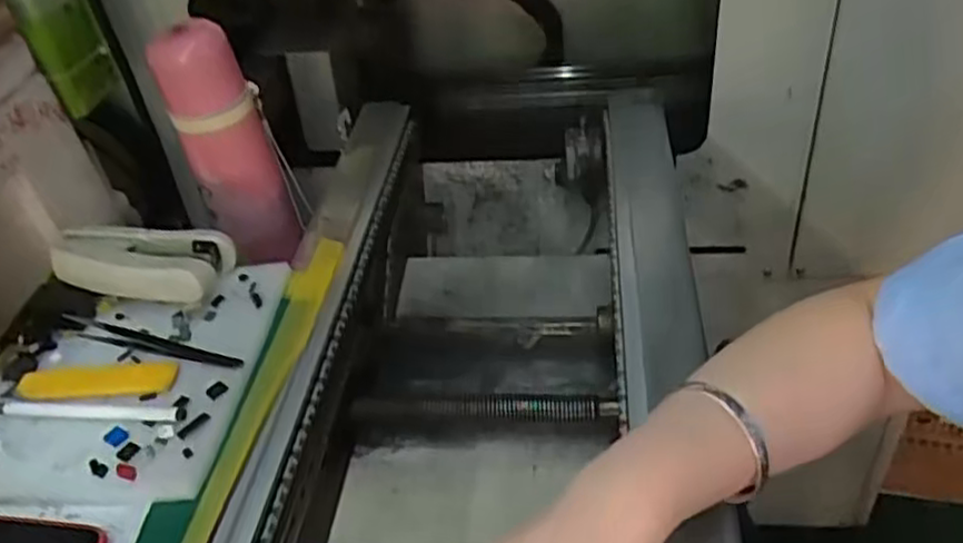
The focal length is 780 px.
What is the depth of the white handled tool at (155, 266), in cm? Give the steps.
Opposite edges: (50, 261), (234, 268)
Physical size across the line of sight ≈ 12.2 cm
Apparent size = √((234 - 50)² + (268 - 261)²) = 184 px
Distance = focal length × physical size / apparent size = 780 × 12.2 / 184 = 51.7 cm
